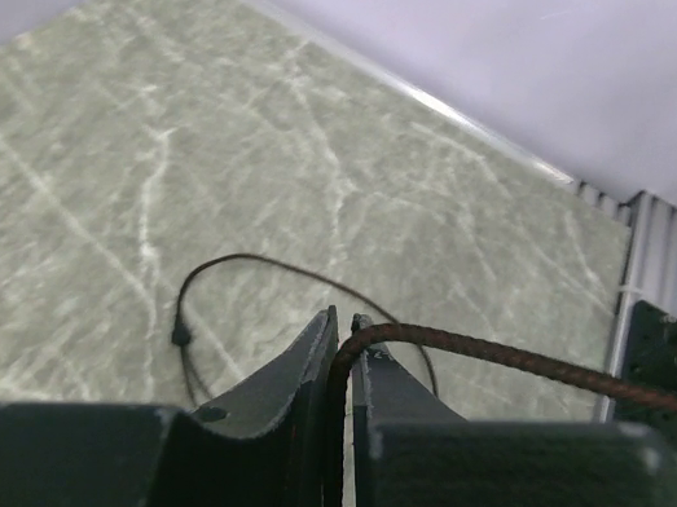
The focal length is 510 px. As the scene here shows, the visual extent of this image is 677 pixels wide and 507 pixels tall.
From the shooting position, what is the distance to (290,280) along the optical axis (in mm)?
474

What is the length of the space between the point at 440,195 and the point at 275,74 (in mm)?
248

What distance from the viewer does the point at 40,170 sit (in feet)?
1.556

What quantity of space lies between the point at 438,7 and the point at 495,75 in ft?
0.370

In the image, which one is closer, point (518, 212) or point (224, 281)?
point (224, 281)

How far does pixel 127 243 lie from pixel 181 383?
138mm

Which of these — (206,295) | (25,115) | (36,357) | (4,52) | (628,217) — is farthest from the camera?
(628,217)

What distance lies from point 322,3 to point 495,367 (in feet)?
1.750

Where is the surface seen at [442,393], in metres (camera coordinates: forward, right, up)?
(0.449, 0.093, -0.126)

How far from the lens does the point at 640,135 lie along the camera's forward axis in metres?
0.619

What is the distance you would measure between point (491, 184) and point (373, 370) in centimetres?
54.8

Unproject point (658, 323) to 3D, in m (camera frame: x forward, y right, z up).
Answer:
(0.537, 0.354, -0.078)

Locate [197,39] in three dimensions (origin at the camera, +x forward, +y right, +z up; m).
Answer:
(0.617, -0.168, 0.256)

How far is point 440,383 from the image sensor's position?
0.454 m

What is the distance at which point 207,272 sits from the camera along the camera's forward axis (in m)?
0.459

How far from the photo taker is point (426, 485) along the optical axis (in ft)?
0.104

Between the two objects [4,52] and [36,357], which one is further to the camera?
[4,52]

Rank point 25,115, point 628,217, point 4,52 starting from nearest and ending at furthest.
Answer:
point 25,115 → point 4,52 → point 628,217

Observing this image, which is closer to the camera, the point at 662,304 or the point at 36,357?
the point at 36,357

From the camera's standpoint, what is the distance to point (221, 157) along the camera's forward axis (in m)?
0.531

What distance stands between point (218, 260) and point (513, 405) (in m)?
0.301

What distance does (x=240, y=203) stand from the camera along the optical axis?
50.6 centimetres

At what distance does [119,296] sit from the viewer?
0.429 m
